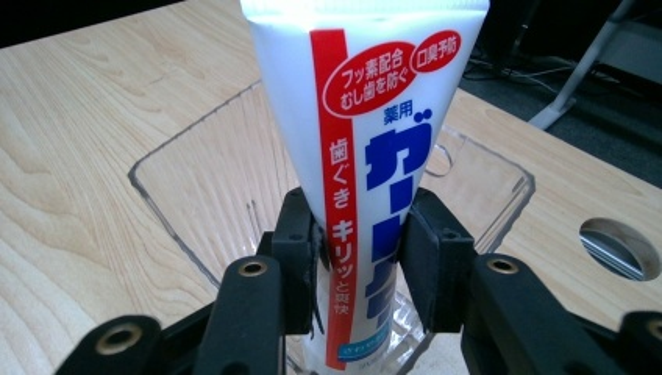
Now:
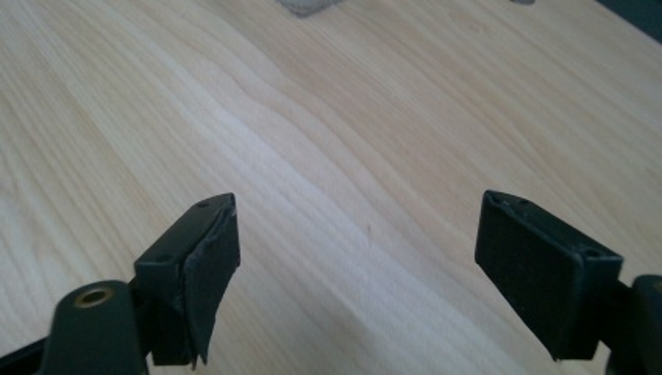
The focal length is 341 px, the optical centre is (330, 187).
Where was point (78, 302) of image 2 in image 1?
on the gripper
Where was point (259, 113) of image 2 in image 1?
out of view
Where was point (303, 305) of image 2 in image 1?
out of view
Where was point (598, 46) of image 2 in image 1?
out of view
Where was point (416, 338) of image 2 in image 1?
out of view
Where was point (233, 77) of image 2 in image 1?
out of view
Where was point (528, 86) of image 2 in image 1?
out of view
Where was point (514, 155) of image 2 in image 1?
out of view
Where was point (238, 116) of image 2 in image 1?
out of view
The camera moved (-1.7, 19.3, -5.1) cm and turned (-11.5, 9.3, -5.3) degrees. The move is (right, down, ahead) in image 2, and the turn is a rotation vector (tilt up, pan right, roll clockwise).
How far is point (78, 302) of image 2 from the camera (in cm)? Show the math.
Match in image 1: it moves with the camera, so can't triangulate
Depth by eye ≈ 5.9 cm
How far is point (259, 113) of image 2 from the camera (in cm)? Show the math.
Match in image 1: out of view, so can't triangulate
Depth by eye ≈ 18.0 cm
